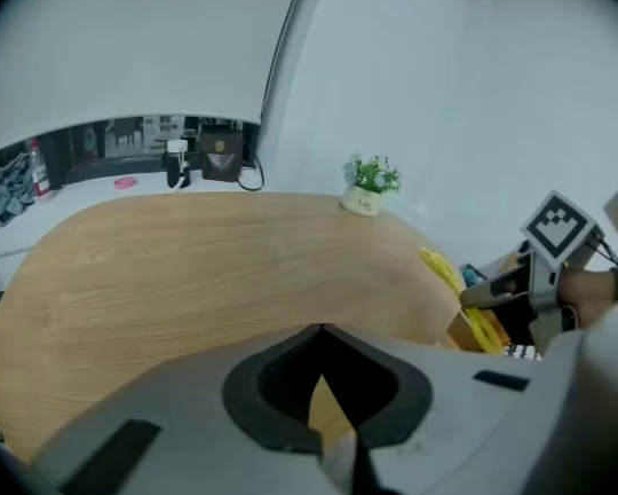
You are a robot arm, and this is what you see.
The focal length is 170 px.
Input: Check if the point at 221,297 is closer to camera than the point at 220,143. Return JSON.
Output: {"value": true}
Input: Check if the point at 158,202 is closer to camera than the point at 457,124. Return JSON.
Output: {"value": true}
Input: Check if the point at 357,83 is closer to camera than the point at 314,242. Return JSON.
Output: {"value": false}
